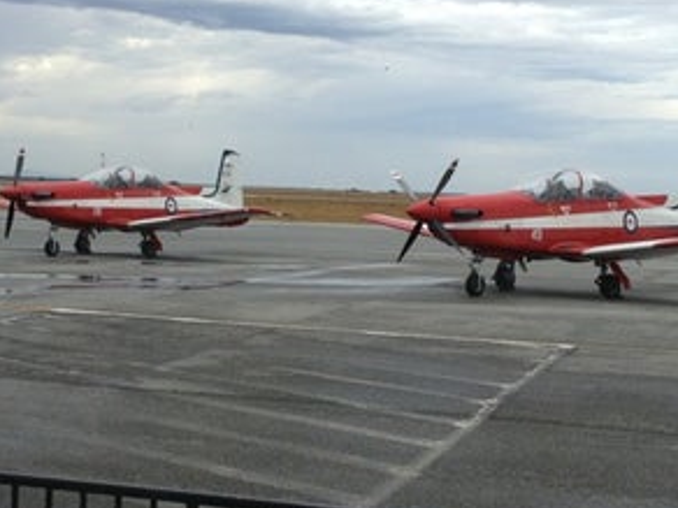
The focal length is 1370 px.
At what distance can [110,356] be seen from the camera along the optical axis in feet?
47.4

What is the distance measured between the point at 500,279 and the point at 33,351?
12573 millimetres

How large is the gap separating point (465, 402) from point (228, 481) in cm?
396

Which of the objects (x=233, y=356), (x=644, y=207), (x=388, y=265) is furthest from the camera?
(x=388, y=265)

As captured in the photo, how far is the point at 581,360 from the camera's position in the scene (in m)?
15.4

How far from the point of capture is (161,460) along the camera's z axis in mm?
9202

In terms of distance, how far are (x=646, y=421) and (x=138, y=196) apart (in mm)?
22956

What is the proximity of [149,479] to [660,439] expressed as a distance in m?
4.20

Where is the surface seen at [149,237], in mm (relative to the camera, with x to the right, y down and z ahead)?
(-4719, -406, 33928)

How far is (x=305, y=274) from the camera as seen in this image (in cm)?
2858

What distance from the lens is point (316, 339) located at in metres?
16.5

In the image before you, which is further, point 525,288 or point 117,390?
point 525,288

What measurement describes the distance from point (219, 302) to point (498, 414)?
32.9 feet

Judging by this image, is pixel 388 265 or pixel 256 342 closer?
pixel 256 342

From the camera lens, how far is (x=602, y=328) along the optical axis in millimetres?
19290

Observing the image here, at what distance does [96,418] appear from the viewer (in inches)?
423

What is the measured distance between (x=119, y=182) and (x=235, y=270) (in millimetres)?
4957

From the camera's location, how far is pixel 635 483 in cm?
896

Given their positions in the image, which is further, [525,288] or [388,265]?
[388,265]

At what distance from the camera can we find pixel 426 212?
24.0 meters

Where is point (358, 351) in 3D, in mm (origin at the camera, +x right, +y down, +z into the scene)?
(221, 1107, 15559)

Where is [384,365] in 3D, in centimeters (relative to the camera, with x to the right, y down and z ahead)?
(48, 118, 1450)

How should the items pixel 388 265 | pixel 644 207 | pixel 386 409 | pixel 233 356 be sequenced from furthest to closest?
pixel 388 265 > pixel 644 207 > pixel 233 356 > pixel 386 409
